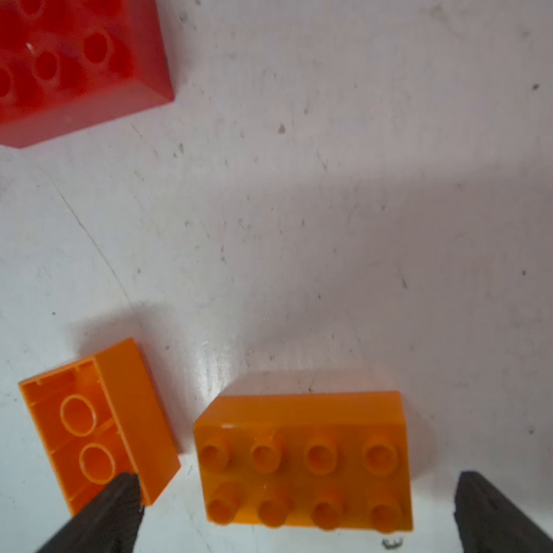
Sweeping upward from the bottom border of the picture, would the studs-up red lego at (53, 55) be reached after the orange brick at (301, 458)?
Yes.
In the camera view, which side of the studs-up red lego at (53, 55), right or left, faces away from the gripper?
Left.
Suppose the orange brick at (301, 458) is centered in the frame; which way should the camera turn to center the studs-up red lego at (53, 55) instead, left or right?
Left.
